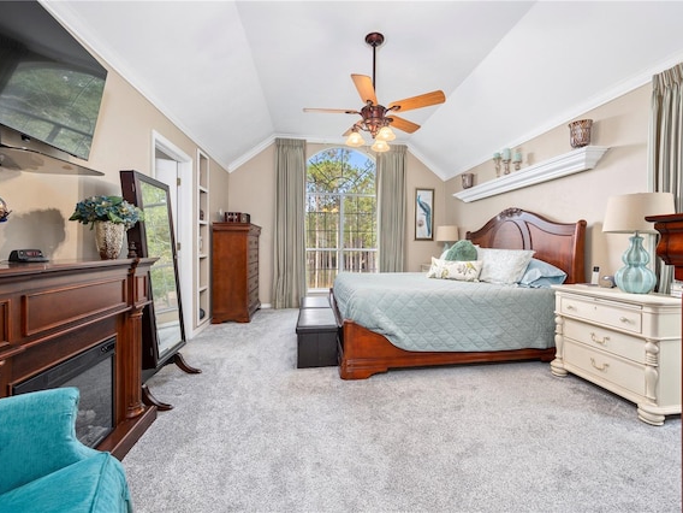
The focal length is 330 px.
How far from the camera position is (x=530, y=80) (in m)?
3.16

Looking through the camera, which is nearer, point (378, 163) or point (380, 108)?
point (380, 108)

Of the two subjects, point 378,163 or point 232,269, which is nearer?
point 232,269

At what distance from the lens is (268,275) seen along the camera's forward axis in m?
5.70

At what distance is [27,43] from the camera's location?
144 centimetres

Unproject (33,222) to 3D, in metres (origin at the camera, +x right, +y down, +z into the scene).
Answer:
(-1.53, -0.17, 1.73)

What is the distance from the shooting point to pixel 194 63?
2911 millimetres

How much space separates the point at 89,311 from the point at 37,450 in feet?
2.94

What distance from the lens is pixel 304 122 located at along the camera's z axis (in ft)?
16.6

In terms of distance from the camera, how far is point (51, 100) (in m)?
1.59

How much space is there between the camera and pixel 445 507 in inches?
52.2

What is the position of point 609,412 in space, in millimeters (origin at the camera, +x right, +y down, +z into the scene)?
(1721, 999, 2043)

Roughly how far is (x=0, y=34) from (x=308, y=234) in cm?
471

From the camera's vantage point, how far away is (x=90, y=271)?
1620 mm

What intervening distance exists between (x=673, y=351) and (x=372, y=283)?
7.39ft

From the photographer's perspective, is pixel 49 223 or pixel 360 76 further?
pixel 360 76

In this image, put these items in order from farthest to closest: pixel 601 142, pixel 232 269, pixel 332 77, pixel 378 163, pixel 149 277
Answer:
pixel 378 163 > pixel 232 269 > pixel 332 77 > pixel 601 142 > pixel 149 277

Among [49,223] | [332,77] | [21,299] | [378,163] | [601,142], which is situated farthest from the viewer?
[378,163]

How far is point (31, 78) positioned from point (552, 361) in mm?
3704

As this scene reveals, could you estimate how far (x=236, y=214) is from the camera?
4.83 m

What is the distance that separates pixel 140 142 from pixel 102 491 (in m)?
2.70

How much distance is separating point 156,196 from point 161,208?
0.34 feet

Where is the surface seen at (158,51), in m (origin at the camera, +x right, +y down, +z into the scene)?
(-1.37, -1.54, 2.55)
